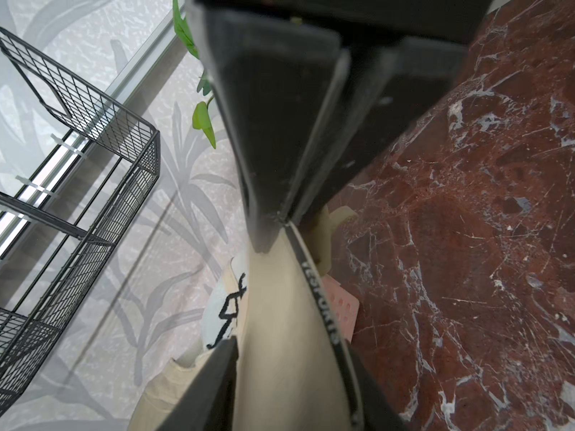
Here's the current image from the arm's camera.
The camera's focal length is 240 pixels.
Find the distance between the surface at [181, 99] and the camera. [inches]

19.5

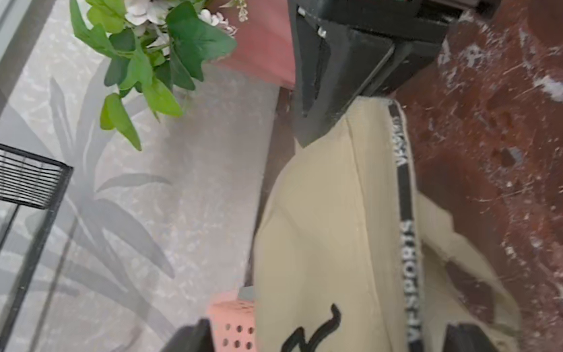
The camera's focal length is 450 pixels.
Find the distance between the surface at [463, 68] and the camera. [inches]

17.5

